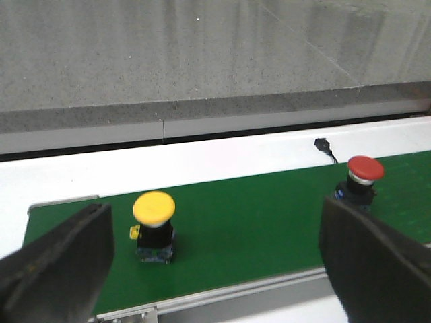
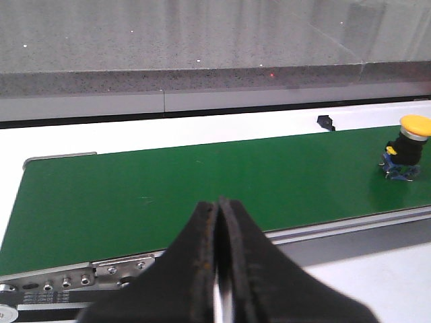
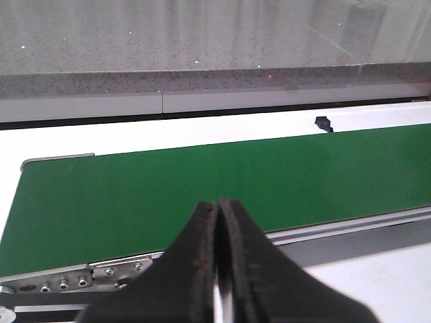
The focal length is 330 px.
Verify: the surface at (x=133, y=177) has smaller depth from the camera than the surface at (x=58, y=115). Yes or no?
yes
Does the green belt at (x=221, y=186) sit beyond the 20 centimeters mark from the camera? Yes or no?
yes
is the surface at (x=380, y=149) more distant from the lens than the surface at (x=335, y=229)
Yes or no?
yes
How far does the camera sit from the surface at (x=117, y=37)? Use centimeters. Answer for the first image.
About 75.7 centimeters from the camera.
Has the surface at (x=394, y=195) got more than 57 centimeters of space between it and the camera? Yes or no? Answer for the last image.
no
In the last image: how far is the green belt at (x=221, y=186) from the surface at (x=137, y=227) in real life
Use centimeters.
About 10.6 centimeters, straight-line.
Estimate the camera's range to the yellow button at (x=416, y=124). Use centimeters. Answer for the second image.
It's 37.5 centimeters away.
